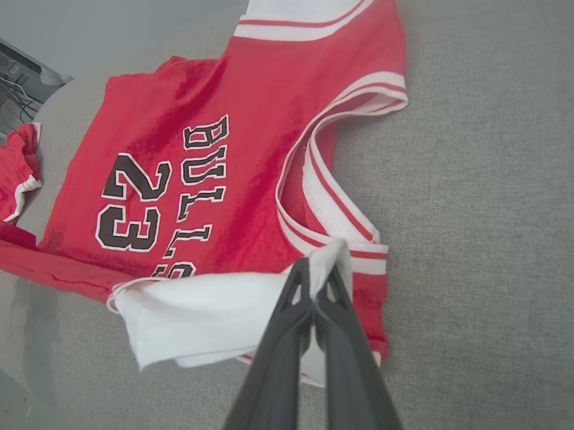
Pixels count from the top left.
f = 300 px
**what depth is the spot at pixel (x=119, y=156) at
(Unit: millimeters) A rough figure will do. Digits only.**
278

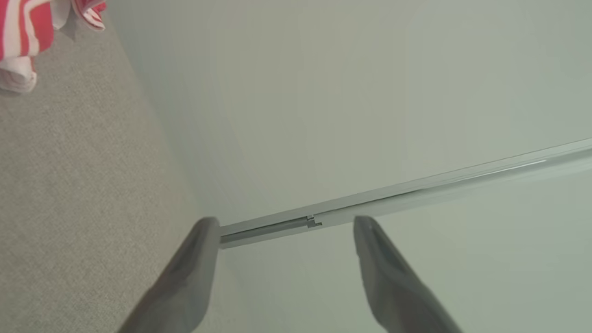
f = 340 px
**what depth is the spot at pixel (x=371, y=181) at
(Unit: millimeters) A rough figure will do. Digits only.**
739

